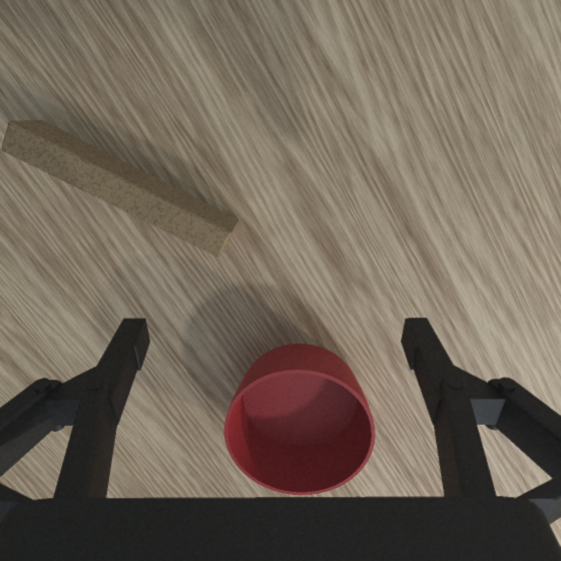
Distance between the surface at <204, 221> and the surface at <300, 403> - 5 inches
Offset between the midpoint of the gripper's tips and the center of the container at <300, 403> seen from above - 3 inches
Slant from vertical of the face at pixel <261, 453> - 8 deg
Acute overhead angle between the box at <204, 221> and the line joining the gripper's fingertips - 27 deg
